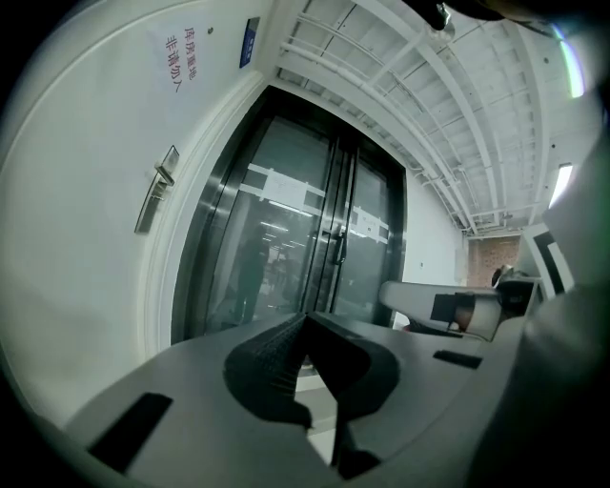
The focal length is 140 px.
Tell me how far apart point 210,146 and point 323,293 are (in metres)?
1.196

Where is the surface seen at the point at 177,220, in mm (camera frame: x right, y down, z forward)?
(-550, -95, 500)

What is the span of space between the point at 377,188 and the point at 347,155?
498 millimetres

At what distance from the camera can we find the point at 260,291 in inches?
36.45

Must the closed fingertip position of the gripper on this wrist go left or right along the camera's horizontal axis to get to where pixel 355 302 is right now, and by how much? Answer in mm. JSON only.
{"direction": "right", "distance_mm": 460}

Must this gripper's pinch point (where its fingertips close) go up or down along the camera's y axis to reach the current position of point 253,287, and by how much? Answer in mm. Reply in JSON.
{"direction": "down", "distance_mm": 249}

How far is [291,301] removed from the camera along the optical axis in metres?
0.995

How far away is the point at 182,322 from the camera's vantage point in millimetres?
613

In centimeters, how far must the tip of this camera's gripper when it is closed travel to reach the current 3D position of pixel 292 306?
98.1

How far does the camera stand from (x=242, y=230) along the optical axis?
914mm

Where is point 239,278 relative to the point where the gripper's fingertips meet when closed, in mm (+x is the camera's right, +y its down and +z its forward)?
(-434, 186, 772)

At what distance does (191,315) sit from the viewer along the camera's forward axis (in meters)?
0.702

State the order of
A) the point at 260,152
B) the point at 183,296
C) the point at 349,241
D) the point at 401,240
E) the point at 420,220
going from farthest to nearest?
the point at 420,220
the point at 401,240
the point at 349,241
the point at 260,152
the point at 183,296

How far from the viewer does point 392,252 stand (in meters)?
1.447

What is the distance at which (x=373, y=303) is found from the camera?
4.273 ft

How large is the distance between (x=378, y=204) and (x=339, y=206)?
0.557 metres

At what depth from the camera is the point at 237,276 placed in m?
0.878

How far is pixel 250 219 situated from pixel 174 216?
0.494 metres

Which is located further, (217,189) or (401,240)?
(401,240)

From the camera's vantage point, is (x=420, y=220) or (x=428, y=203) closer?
(x=420, y=220)

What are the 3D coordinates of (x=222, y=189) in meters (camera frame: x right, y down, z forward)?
(-0.545, -0.355, 0.847)

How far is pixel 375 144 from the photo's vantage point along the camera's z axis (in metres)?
1.381

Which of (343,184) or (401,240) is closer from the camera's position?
(343,184)

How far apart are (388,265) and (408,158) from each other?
158.1cm

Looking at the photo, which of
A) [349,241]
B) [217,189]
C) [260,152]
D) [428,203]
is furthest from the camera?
[428,203]

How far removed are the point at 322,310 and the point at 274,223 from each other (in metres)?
0.765

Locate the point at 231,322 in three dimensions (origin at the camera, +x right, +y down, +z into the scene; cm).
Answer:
(-49.4, 54.1, 83.2)
